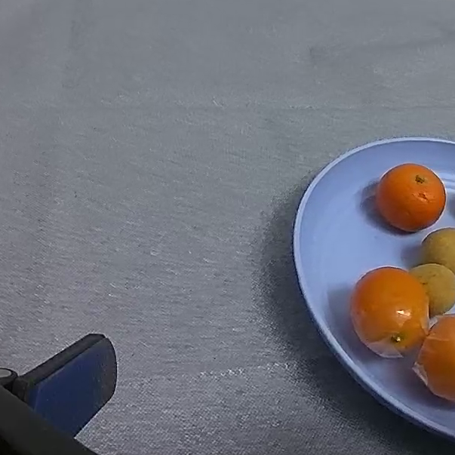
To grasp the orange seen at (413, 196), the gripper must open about 3.7 centimeters.
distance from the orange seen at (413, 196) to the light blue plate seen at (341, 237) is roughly 4.3 centimeters
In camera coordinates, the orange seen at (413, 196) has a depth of 29.3 centimeters.
